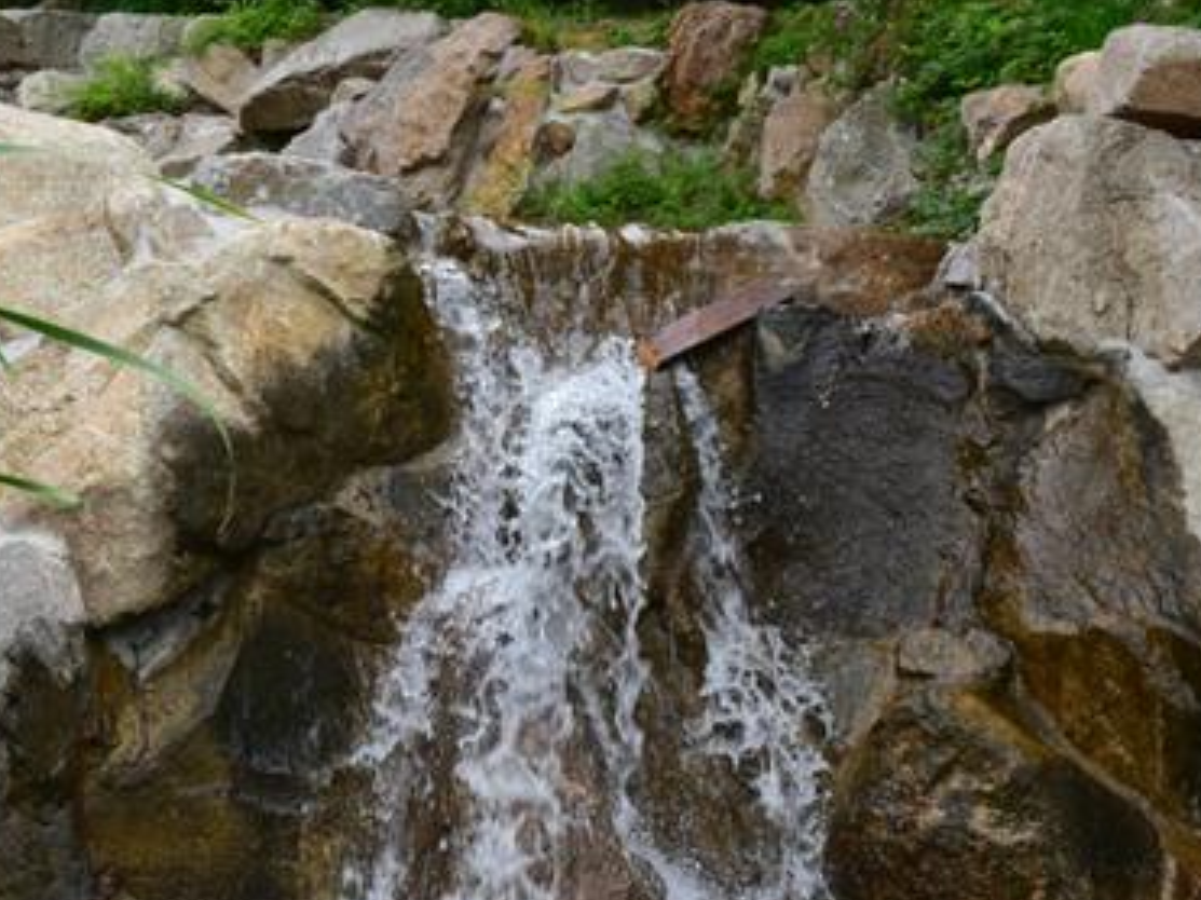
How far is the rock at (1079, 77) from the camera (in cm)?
864.1
